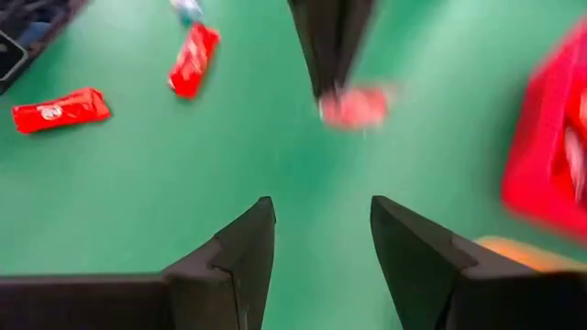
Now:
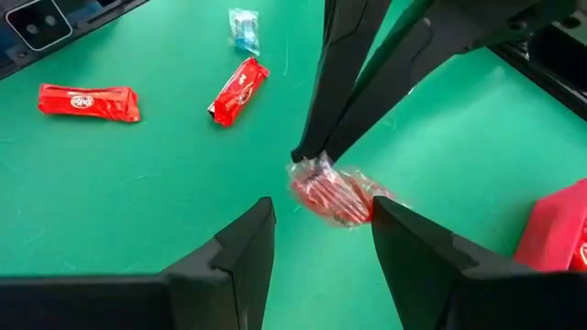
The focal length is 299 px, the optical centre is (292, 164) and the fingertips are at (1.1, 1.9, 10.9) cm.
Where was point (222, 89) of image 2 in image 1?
[176, 61]
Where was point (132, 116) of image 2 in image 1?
[102, 114]
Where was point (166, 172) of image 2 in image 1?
[147, 155]
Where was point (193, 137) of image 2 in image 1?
[163, 117]
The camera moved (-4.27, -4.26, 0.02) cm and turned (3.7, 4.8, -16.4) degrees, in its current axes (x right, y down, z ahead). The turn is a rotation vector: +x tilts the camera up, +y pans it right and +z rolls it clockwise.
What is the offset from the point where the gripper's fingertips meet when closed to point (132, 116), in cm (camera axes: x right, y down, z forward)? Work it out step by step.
Match in image 1: (102, 114)
Lens distortion: small
Without the rotation = (102, 114) rotated by (-3.7, -4.8, 16.4) degrees = (89, 74)
Parallax in x = 89 - 132 = -43 px
Pixels from centre = 89 - 292 = -203 px
Depth = (focal length * move right - pixels from centre * move ahead) / parallax = (299 * (-4.27) - (-203) * 0.02) / (-43) = (-1276.73 - (-4.06)) / (-43) = -1272.67 / (-43) = 29.6 cm
Right of the camera ≈ -16.0 cm
Down from the camera ≈ -4.8 cm
From the fingertips = (right, down, depth) - fingertips = (-16.0, -4.8, 29.6) - (1.1, 1.9, 10.9) = (-17.1, -6.7, 18.7) cm
Would closing now pinch that exact spot? no
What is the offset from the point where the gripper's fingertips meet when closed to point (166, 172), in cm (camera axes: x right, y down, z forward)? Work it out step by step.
Match in image 1: (147, 155)
Lens distortion: small
Without the rotation = (147, 155) rotated by (-3.7, -4.8, 16.4) degrees = (122, 128)
Parallax in x = 122 - 166 = -44 px
Pixels from centre = 122 - 292 = -170 px
Depth = (focal length * move right - pixels from centre * move ahead) / parallax = (299 * (-4.27) - (-170) * 0.02) / (-44) = (-1276.73 - (-3.4)) / (-44) = -1273.33 / (-44) = 28.9 cm
Right of the camera = (x - centre x) * depth / focal length = (166 - 292) * 28.9 / 299 = -12.2 cm
Down from the camera = (y - centre y) * depth / focal length = (172 - 164) * 28.9 / 299 = 0.8 cm
From the fingertips = (right, down, depth) - fingertips = (-12.2, 0.8, 28.9) - (1.1, 1.9, 10.9) = (-13.3, -1.1, 18.0) cm
Would closing now pinch that exact spot? no
